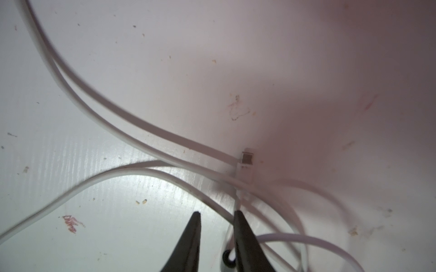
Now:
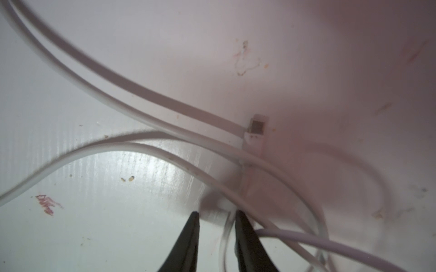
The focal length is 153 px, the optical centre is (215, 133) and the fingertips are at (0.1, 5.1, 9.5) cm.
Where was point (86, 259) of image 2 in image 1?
out of view
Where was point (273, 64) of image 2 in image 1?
[260, 111]
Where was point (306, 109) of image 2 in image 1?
[287, 144]
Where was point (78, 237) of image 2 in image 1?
[95, 252]
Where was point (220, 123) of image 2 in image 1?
[218, 155]
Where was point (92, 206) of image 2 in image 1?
[110, 225]
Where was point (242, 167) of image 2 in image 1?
[236, 193]
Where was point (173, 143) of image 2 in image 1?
[180, 172]
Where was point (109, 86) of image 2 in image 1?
[129, 127]
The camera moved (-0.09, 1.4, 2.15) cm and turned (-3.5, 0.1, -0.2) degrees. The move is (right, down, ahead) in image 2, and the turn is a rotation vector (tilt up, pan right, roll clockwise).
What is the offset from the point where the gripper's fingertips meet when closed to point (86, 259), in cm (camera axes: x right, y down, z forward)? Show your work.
Same point in image 1: out of view, so can't triangulate
Depth ≈ 11.4 cm
Right of the camera ≈ -9.6 cm
Down from the camera ≈ 8.8 cm
Offset = (right, down, depth) − fingertips = (-9.6, 8.8, 11.4) − (0.1, 5.1, 9.5) = (-9.7, 3.7, 1.9) cm
Would closing now pinch that exact spot? no
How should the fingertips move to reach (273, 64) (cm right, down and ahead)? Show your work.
Same point in image 1: (260, 111)
Lens distortion: small
With the camera's turn undone = (260, 111) rotated by (3.5, -0.1, 0.2) degrees = (260, 102)
Shift in y = 102 − 64 = 38 px
Pixels from centre = 102 − 133 = -31 px
Depth = (focal length × move down − pixels from centre × move ahead) ÷ shift = (153 × 1.4 − (-31) × 2.15) ÷ 38 = (214.2 − (-66.65)) ÷ 38 = 280.85 ÷ 38 = 7.4 cm
Right of the camera ≈ 2.8 cm
Down from the camera ≈ -3.1 cm
Offset = (right, down, depth) − fingertips = (2.8, -3.1, 7.4) − (0.1, 5.1, 9.5) = (2.7, -8.2, -2.1) cm
Would closing now pinch that exact spot? no
